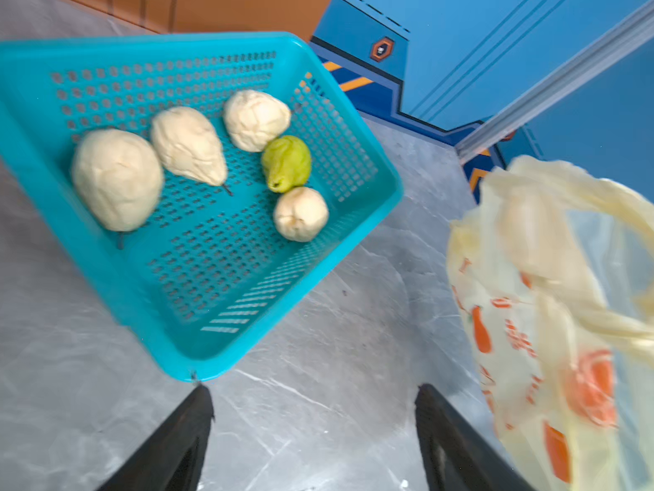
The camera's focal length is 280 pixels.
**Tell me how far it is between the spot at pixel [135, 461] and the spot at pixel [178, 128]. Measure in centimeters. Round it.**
About 29 centimeters.

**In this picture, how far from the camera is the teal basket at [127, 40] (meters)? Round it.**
About 0.24 meters.

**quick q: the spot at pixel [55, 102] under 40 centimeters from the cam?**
Yes.

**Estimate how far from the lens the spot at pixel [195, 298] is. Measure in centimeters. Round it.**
Maybe 29 centimeters.

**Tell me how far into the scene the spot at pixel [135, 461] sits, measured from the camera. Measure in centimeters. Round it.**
Somewhere near 6 centimeters.

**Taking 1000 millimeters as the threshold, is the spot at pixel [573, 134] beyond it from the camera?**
No.

